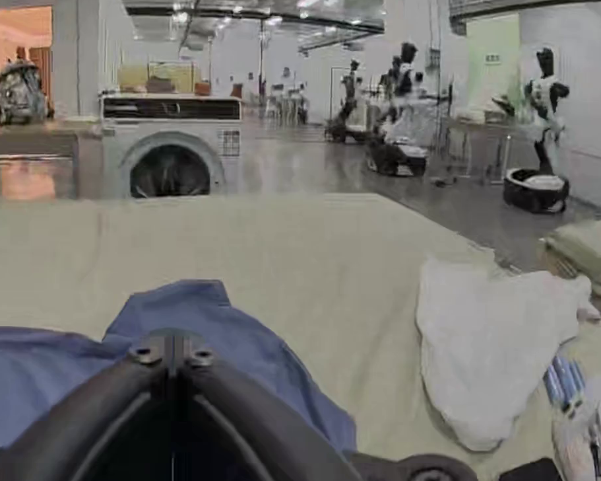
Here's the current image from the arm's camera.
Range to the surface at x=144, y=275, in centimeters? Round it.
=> roughly 59 centimeters
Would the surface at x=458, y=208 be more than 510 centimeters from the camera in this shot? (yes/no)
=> no
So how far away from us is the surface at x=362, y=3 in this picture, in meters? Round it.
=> roughly 7.37 meters
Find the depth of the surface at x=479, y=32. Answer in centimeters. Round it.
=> roughly 457 centimeters
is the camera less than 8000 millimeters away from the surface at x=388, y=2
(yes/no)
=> yes
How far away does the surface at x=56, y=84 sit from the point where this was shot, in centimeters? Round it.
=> roughly 486 centimeters
